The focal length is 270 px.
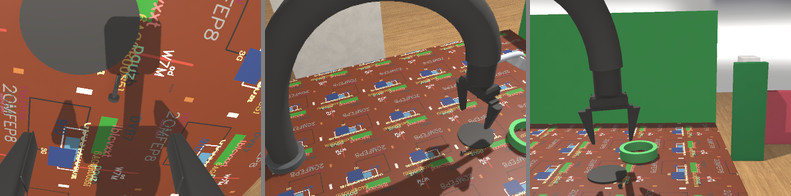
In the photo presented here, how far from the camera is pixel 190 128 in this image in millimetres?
267

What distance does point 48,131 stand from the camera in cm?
25.0

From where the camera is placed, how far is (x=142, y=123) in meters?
0.255

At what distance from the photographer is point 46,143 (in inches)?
10.25

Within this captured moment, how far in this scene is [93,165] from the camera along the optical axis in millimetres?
290
